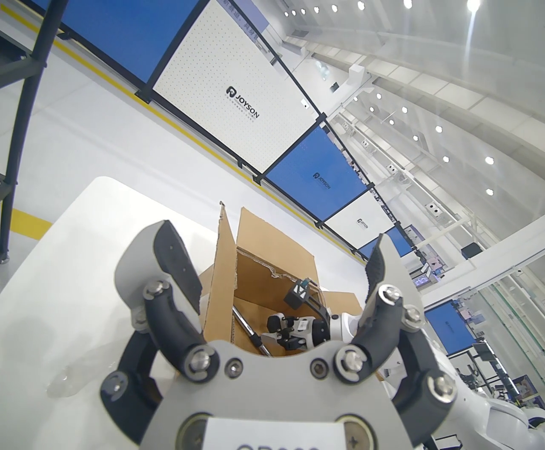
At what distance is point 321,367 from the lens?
62 millimetres

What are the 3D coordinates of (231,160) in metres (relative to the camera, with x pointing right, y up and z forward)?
(-0.569, 0.833, 2.574)

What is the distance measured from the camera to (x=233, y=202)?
6.770ft

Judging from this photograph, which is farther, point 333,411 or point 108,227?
point 108,227

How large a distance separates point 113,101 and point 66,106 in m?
0.440

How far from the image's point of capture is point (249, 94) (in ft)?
6.707

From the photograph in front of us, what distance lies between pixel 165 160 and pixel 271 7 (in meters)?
7.221

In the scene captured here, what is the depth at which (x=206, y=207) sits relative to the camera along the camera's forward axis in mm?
1706

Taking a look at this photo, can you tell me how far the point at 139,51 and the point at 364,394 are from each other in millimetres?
2557

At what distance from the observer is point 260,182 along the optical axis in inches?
110.60

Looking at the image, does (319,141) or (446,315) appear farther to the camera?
(446,315)

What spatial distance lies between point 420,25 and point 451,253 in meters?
5.588

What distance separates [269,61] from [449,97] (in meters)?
5.301

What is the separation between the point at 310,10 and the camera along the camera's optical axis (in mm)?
5747

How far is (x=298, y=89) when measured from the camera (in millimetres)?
2075

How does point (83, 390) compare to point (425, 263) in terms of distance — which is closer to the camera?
point (83, 390)

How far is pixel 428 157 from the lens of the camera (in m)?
6.093

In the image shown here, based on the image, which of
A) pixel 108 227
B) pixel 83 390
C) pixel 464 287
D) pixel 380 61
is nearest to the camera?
pixel 83 390

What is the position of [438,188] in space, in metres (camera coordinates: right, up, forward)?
(4.828, 1.097, 5.882)

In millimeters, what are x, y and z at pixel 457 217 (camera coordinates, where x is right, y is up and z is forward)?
(5021, 203, 5425)

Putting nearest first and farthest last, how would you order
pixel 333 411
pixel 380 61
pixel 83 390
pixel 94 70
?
pixel 333 411, pixel 83 390, pixel 94 70, pixel 380 61

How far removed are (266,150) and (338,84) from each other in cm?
514.2

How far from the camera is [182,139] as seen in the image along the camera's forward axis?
1988 millimetres
